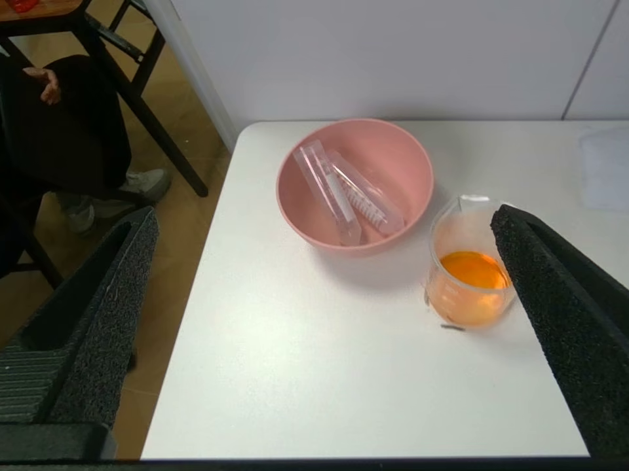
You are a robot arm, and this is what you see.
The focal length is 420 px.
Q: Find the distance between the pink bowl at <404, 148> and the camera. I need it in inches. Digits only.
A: 16.8
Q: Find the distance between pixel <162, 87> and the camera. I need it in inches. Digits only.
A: 71.1
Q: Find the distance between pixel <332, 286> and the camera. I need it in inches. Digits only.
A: 17.7
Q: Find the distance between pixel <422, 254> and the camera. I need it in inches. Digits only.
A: 17.7
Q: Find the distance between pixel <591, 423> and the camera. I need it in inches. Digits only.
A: 3.3
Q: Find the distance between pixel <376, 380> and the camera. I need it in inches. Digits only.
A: 15.7
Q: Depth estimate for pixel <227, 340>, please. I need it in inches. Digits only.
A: 17.5
